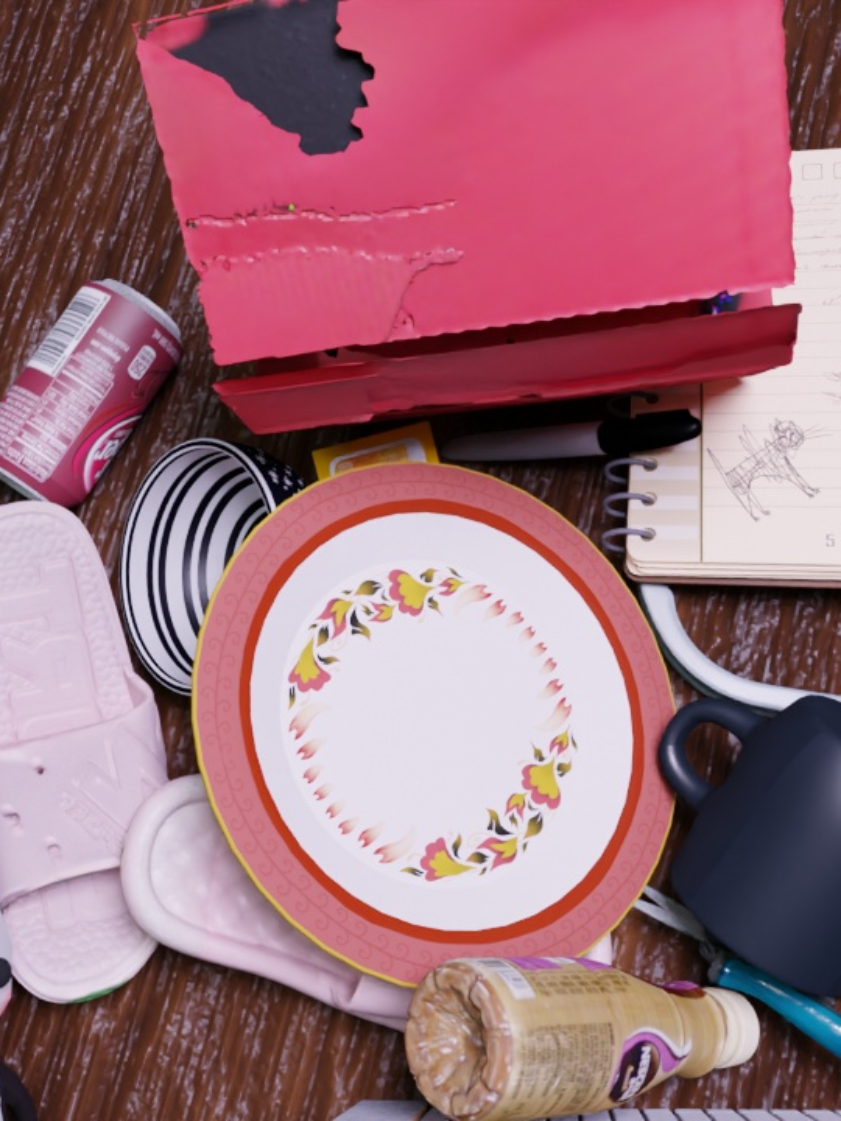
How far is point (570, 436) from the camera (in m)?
0.667
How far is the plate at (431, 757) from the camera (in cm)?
61.9
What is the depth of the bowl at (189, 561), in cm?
68.4
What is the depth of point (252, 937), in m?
0.603
